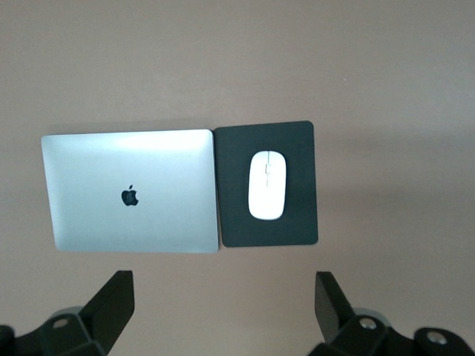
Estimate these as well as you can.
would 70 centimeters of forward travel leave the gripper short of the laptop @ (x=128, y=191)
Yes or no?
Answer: no
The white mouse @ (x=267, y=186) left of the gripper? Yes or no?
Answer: no
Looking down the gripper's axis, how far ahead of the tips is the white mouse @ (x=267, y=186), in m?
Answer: 0.334 meters ahead.
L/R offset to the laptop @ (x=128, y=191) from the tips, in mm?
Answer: I'd say 188 millimeters to the left.
